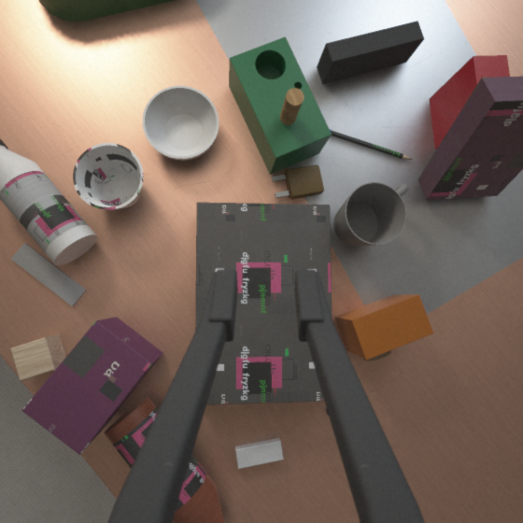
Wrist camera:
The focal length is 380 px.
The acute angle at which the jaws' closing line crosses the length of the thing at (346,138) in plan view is 16 deg.
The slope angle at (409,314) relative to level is 0 deg.
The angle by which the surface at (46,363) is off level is 2 deg.
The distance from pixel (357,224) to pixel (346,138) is 11.8 cm.
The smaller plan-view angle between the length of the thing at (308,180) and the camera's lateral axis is 11 deg.
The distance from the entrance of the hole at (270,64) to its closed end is 3.1 cm.
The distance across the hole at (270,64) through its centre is 3.7 cm.
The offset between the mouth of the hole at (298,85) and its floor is 1.2 cm.
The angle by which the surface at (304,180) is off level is 0 deg.
